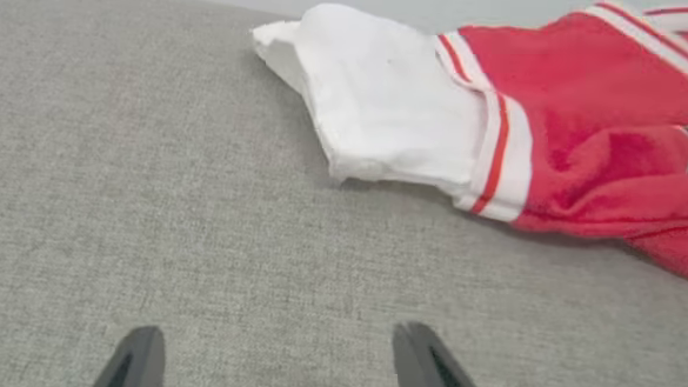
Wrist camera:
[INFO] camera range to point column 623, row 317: 194 millimeters
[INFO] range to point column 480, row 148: 216 millimeters
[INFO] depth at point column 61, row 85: 243 millimeters
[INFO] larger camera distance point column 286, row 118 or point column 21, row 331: point column 286, row 118
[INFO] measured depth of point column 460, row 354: 169 millimeters
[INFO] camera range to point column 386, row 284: 185 millimeters
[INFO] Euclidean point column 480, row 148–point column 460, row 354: 79 millimeters
